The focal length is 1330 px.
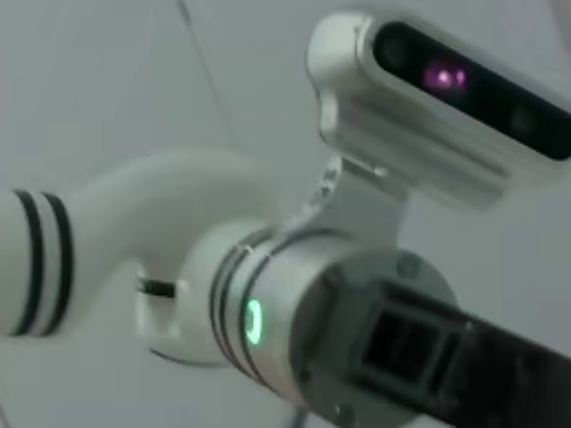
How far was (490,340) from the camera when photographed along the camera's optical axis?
0.465 m

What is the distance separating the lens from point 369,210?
552 millimetres

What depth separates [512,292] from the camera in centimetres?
138.6

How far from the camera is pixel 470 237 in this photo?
137.4 cm

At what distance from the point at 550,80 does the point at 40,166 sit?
521 mm

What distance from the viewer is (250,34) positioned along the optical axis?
1.341 m

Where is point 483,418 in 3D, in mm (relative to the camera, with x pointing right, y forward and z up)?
(69, 464, -71)

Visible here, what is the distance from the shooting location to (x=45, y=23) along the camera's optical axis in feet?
4.418

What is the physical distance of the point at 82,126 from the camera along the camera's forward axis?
4.483 ft

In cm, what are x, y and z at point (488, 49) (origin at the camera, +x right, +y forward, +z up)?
(19.9, 133.8, 16.1)

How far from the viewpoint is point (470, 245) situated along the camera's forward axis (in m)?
1.376

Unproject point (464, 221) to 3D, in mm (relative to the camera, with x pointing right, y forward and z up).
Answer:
(182, 1370, -8)

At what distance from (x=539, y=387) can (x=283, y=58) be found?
0.911 m

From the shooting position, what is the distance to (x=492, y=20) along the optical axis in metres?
1.332
